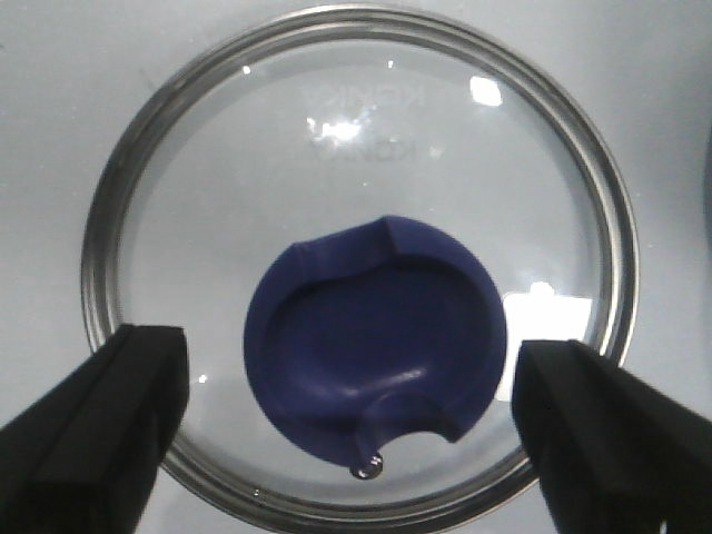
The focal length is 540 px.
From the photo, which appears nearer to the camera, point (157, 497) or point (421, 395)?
point (421, 395)

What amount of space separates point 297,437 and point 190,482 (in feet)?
0.25

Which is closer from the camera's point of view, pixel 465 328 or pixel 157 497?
pixel 465 328

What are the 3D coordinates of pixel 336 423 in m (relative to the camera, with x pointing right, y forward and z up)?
(-0.005, 0.129, -0.043)

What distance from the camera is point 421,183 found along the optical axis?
181 mm

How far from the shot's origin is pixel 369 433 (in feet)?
0.42

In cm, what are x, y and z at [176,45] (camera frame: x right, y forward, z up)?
(-5.7, 17.3, 6.2)

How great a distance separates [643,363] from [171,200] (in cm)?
17.1

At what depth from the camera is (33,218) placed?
0.18 meters

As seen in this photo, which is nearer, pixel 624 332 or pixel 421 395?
pixel 421 395

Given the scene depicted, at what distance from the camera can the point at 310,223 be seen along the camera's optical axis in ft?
0.59

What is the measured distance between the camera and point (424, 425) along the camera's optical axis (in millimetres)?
129

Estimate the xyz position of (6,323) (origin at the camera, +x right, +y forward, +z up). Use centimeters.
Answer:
(-11.7, 18.3, -2.7)

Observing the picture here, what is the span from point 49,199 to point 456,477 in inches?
6.61

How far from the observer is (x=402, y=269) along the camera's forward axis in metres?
0.13

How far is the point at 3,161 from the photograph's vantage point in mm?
176

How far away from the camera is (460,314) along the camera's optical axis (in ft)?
0.43

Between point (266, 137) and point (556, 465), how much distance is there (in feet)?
0.42

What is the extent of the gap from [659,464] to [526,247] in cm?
11.8

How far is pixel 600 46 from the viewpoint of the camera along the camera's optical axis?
177mm

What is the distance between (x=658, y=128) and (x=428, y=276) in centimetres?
10.8
